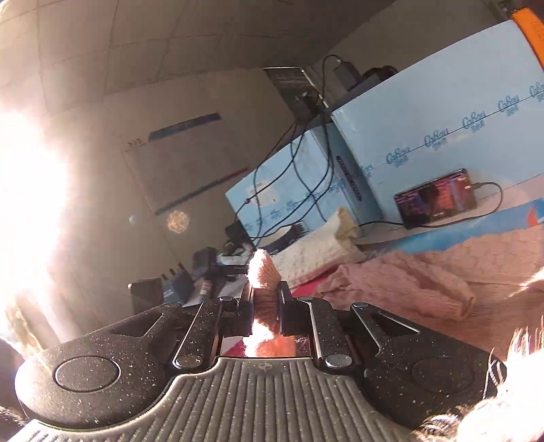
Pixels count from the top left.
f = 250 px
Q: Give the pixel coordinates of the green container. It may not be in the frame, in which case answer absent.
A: absent
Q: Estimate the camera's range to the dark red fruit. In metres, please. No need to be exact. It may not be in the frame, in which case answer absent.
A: absent
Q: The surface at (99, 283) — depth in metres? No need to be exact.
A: About 1.7 m from the camera.
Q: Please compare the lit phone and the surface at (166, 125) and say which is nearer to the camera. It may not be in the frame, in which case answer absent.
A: The lit phone, by the look of it.
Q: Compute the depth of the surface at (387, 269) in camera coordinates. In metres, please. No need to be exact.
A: Around 0.3 m.
